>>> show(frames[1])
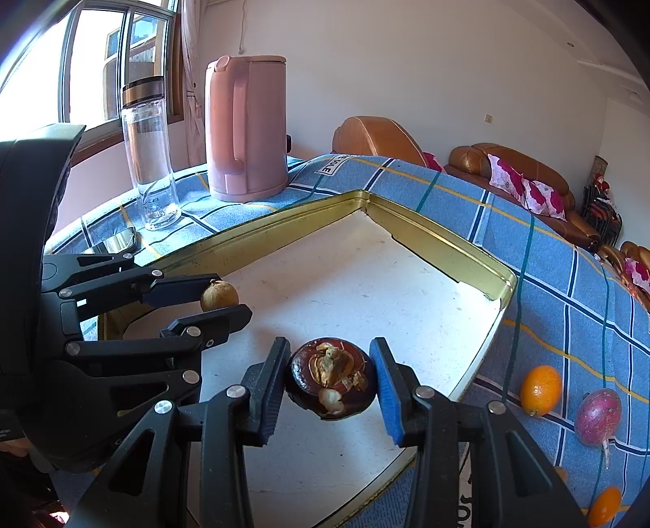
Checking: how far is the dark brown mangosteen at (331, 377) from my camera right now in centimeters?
9.1
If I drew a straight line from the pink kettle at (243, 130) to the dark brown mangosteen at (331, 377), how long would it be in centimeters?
31.7
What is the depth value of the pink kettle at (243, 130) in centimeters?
27.2
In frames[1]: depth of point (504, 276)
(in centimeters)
17.8
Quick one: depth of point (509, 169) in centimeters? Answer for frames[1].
166.5
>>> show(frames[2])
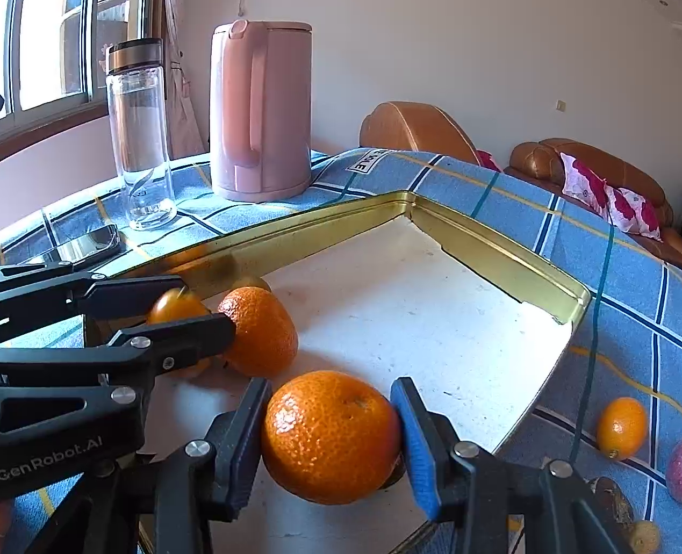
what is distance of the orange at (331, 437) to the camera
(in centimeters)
8.1
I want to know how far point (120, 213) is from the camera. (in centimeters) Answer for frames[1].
28.8
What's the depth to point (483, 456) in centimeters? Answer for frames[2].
6.8
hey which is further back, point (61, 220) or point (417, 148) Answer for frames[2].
point (417, 148)
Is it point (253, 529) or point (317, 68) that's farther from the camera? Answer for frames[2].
point (317, 68)
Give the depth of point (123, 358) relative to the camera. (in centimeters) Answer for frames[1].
7.0
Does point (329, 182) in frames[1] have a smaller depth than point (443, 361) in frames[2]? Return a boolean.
False
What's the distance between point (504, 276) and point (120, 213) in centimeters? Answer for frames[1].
51.2
